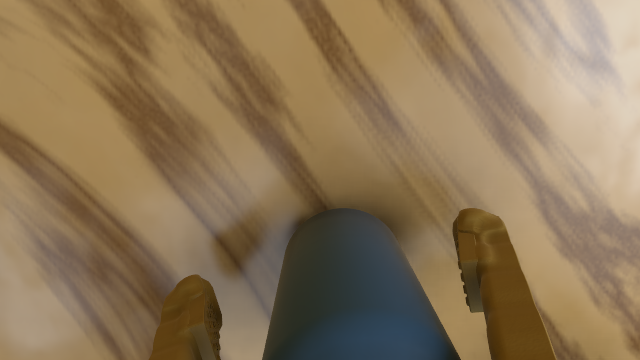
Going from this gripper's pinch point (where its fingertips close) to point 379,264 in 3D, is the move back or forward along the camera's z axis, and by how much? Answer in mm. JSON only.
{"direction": "back", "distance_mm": 44}

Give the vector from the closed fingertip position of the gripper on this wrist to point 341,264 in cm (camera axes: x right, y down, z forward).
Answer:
(0.1, -1.1, -4.6)

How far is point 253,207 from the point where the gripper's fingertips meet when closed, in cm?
4.7

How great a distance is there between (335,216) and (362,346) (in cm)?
8.5

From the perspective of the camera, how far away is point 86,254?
0.631 feet

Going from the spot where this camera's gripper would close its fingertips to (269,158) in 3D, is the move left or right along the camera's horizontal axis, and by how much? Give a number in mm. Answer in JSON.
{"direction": "left", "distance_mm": 28}

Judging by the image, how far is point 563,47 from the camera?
174 millimetres

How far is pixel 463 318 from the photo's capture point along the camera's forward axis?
19.9 cm

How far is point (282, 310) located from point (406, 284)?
1.42 inches

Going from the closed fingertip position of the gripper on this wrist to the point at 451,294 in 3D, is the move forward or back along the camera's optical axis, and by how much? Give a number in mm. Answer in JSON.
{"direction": "forward", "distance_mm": 27}

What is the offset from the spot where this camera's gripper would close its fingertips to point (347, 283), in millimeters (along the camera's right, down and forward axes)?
(2, -9, -58)

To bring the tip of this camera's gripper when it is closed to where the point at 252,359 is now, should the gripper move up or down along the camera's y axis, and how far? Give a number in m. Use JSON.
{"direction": "down", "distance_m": 0.051}

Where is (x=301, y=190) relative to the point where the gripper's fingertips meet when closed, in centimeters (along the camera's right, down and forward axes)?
(-1.4, -3.2, 1.7)

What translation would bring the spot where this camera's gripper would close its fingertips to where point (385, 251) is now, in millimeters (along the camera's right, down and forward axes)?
(16, -12, -29)

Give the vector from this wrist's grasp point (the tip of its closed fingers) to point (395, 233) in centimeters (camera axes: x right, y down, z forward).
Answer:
(2.9, -1.2, 2.1)

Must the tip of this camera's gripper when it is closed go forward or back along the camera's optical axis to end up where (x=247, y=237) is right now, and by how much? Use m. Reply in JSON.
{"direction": "forward", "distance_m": 0.021}

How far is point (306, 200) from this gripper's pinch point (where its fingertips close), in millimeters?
35

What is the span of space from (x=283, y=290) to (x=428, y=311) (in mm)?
46

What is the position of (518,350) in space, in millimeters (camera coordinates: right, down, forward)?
(41, 35, 86)

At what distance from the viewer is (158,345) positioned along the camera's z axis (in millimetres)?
128
